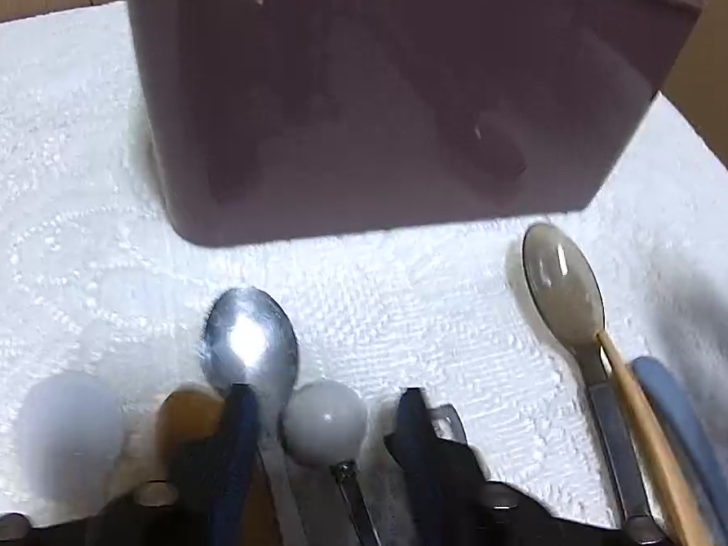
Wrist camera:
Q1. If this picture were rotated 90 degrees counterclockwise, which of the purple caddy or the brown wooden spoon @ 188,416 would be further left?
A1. the purple caddy

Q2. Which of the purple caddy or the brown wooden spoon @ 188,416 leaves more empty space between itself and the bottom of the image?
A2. the purple caddy

